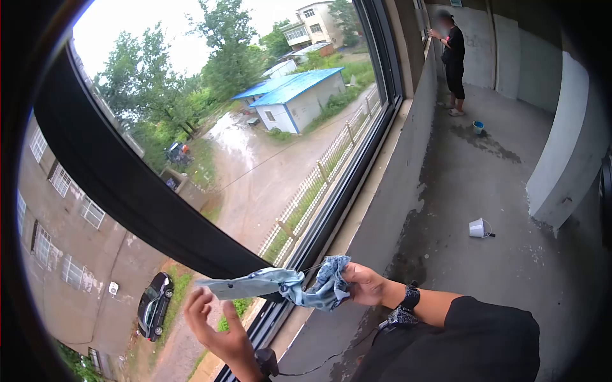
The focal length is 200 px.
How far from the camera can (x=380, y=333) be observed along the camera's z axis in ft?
1.623

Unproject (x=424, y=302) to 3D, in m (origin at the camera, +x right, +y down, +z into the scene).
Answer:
(0.221, 0.206, 0.318)

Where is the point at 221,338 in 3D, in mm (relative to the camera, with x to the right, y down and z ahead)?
(-125, 179, 189)

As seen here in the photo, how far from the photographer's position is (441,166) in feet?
5.701

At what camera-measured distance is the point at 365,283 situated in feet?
1.076

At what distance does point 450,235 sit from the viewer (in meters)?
1.386

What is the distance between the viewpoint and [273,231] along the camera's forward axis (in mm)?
5710

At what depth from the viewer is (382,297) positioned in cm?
34.0

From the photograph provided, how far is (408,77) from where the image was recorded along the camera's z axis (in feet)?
2.844

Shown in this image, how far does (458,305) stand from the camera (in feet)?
0.923

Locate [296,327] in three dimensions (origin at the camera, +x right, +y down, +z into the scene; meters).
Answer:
(-0.060, 0.365, 0.487)

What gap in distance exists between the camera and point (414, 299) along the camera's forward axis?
32.3 cm
